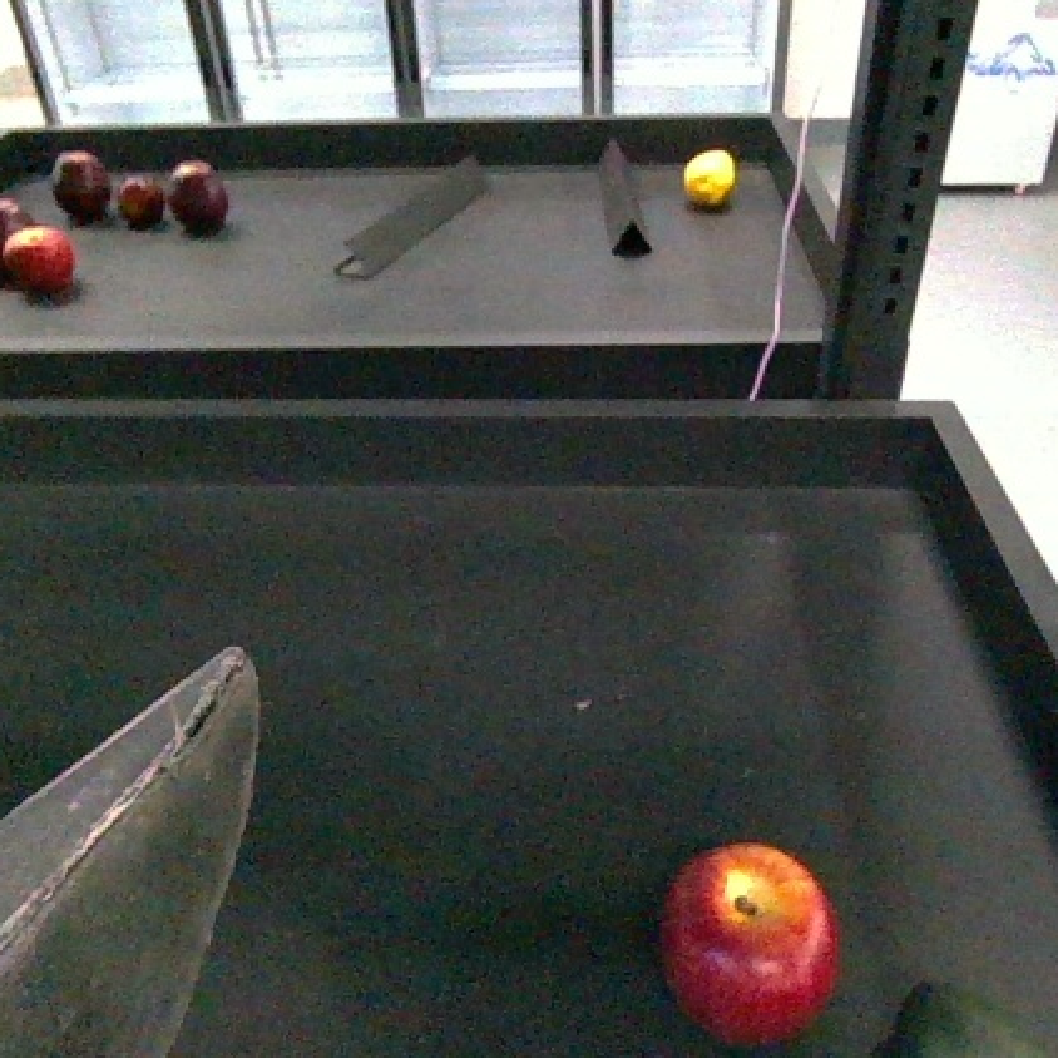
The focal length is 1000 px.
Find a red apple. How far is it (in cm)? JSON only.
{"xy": [748, 918], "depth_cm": 44.5}
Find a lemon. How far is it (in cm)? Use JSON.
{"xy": [710, 174], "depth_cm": 134.2}
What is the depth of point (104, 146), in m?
1.523
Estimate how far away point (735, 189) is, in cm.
141.9
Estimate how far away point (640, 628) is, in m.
0.690
